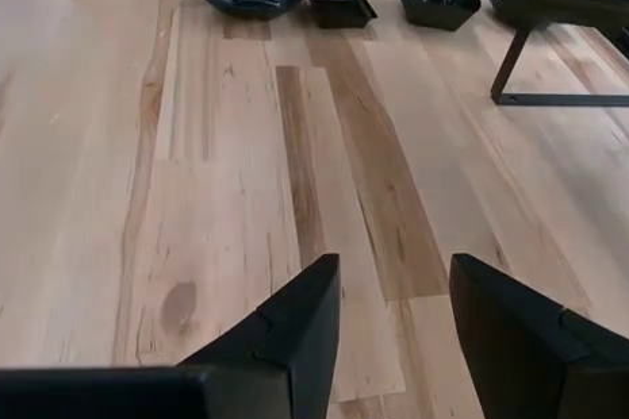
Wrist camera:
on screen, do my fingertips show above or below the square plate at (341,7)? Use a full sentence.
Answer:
In the image, the fingertips are below the square plate at (341,7).
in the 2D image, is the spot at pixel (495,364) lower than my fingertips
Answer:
Yes.
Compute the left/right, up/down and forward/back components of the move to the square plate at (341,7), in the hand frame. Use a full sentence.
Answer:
The fingertips will meet the square plate at (341,7) after a gripper-frame move of 3.0 centimetres to the left, 7.7 centimetres up and 38.6 centimetres forward.
